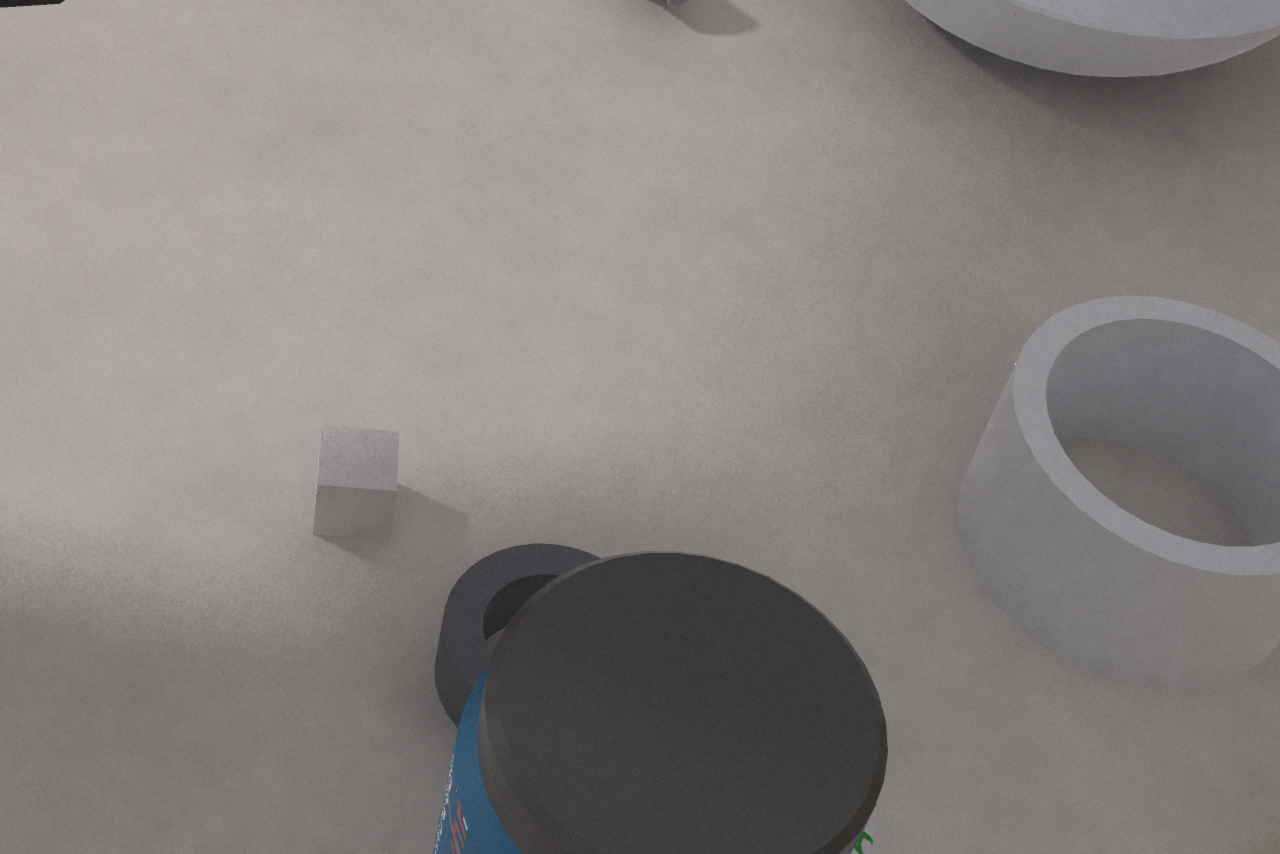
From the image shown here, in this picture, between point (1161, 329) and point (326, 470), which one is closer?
point (326, 470)

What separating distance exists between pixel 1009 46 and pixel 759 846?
1.263ft

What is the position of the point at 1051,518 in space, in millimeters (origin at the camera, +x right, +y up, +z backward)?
(100, -22, -495)

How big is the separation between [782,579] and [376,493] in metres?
0.106

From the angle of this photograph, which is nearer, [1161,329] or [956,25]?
[1161,329]

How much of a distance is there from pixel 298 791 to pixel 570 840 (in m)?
0.155

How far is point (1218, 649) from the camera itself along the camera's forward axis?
1.657 ft

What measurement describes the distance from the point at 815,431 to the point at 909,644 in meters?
0.071

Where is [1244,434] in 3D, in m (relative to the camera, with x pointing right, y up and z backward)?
(0.163, -0.002, -0.550)

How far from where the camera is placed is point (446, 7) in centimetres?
64.9

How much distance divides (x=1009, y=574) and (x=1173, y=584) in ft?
0.149

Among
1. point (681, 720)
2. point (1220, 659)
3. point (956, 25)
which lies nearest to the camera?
point (681, 720)

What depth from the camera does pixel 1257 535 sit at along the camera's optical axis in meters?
0.553

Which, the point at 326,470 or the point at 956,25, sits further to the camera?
the point at 956,25

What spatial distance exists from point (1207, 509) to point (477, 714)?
28.5cm

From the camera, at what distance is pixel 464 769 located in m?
0.339

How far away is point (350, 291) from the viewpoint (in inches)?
21.98

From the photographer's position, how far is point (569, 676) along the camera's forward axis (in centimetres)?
33.2

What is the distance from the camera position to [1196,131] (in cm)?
67.6

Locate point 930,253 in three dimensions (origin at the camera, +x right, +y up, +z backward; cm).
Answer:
(8.7, 5.2, -61.2)

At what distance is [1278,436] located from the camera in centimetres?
53.9

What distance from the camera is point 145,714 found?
0.459 meters

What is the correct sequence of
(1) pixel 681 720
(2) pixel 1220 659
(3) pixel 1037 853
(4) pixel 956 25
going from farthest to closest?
(4) pixel 956 25 → (2) pixel 1220 659 → (3) pixel 1037 853 → (1) pixel 681 720
